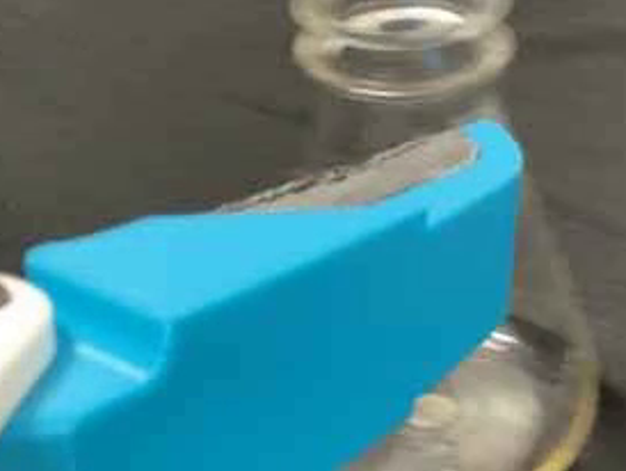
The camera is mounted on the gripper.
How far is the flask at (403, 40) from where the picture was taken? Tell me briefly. About 6.2 inches from the camera.
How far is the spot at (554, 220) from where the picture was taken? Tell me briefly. About 11.9 inches from the camera.
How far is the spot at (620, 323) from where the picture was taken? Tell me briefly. About 10.3 inches from the camera.
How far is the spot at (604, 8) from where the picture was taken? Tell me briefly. About 16.1 inches from the camera.
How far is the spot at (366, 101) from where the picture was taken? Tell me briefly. About 6.4 inches from the camera.
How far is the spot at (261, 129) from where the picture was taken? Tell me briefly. About 14.4 inches from the camera.
